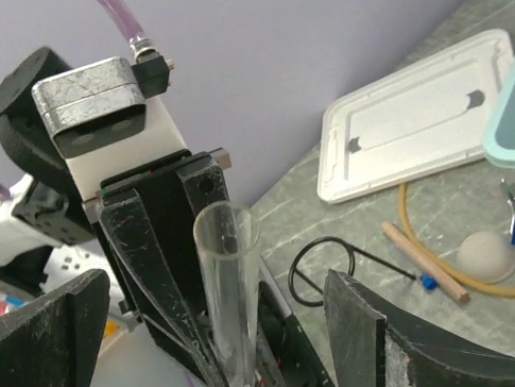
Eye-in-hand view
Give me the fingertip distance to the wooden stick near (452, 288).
436 millimetres
